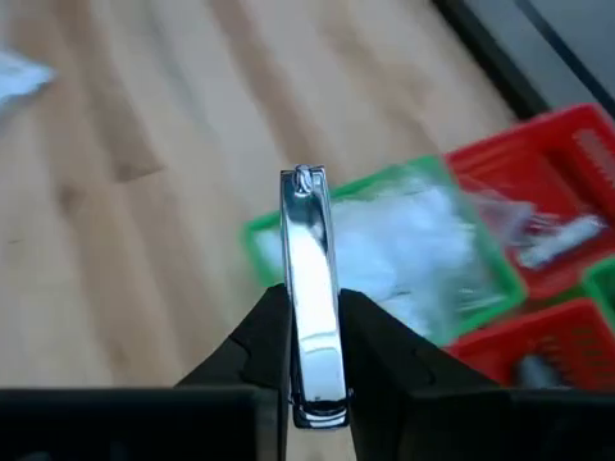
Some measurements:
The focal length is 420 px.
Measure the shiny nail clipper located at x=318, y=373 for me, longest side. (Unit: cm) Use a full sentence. Judging from the image, the shiny nail clipper located at x=318, y=373 is about 6.7 cm long.
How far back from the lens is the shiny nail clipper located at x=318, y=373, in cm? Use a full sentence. The camera sees the shiny nail clipper located at x=318, y=373 at a depth of 8.7 cm.
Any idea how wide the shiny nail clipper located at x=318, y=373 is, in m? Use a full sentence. In reality, the shiny nail clipper located at x=318, y=373 is 0.011 m wide.
